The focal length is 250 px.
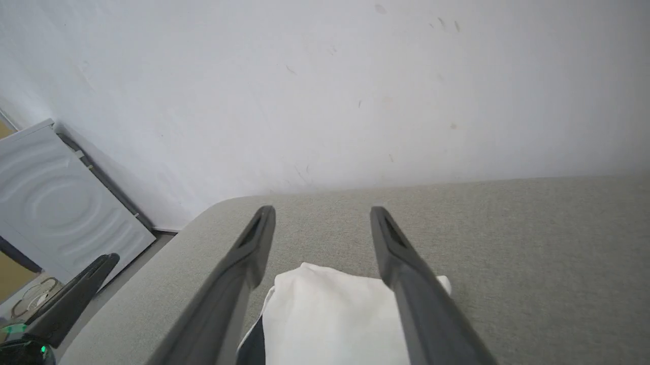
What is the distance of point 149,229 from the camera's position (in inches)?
63.24

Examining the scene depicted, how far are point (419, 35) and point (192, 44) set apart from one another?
1.654 ft

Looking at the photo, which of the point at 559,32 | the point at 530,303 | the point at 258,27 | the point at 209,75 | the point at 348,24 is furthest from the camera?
the point at 209,75

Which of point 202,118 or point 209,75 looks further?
point 202,118

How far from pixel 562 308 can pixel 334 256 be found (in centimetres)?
21.8

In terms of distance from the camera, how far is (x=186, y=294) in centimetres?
36.6

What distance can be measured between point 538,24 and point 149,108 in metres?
1.009

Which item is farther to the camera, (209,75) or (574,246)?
(209,75)

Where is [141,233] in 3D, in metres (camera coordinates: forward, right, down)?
(1.527, -1.114, 0.314)

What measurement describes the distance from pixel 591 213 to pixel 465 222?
12.2 centimetres

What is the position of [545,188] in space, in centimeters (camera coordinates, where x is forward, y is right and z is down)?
(30.2, 27.6, 0.7)

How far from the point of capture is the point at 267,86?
21.96 inches

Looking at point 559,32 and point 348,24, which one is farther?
point 348,24

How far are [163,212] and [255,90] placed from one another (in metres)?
1.205

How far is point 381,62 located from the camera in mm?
418

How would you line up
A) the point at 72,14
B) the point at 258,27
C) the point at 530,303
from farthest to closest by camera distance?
the point at 72,14 → the point at 258,27 → the point at 530,303

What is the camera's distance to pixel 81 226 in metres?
1.272

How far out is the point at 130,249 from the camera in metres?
1.425

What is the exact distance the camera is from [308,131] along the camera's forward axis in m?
0.586

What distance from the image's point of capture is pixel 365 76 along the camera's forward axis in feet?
1.462

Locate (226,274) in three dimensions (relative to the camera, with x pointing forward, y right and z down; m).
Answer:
(0.074, -0.029, 0.027)

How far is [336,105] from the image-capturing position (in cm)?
51.0

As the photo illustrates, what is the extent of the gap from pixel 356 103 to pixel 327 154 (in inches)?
6.20
